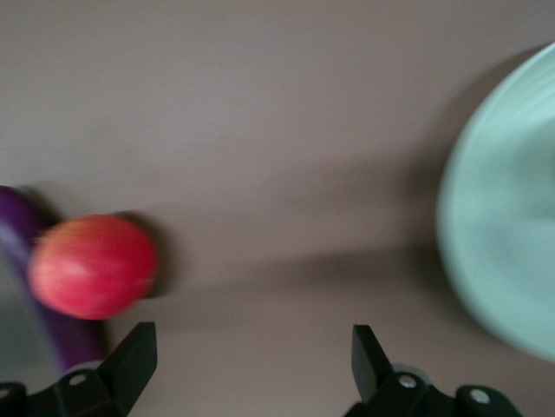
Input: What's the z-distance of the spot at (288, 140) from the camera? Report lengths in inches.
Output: 10.0 inches
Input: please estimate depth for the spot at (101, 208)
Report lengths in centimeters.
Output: 28.8 centimeters
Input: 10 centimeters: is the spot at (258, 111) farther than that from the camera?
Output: yes
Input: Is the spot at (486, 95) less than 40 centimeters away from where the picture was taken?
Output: yes
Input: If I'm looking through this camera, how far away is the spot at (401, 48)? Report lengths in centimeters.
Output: 23.0 centimeters
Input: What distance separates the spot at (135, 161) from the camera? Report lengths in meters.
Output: 0.274 meters
